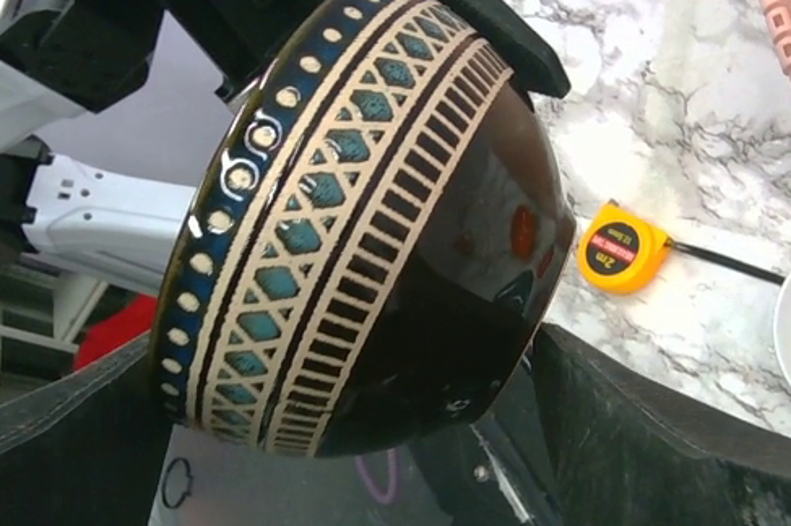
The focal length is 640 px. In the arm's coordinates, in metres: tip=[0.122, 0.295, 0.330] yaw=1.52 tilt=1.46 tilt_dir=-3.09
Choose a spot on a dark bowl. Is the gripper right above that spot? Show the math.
Dark bowl: pixel (369, 255)
Spot straight below the gripper: (776, 503)
Offset right in the picture: about 0.039 m (as if seen from straight overhead; perspective puts the point's pixel left of the landing spot)
Offset up in the picture: about -0.009 m (as if seen from straight overhead; perspective puts the point's pixel above the landing spot)
Picture right, in the arm's axes = (cos(yaw), sin(yaw)) = (cos(1.52), sin(1.52)) = (0.051, 0.999)
Picture up, in the arm's axes = (-sin(yaw), cos(yaw)) = (-0.999, 0.051)
Move = offset right * picture right + offset up * picture up = 0.039 * (0.051, 0.999) + (-0.009) * (-0.999, 0.051) = (0.011, 0.039) m
Target = tip + move = (0.122, 0.295) + (0.011, 0.039) = (0.133, 0.334) m
Distance to move = sqrt(0.011^2 + 0.039^2) = 0.041 m
Lined up (within 0.02 m)? 0.041 >= 0.02, so no
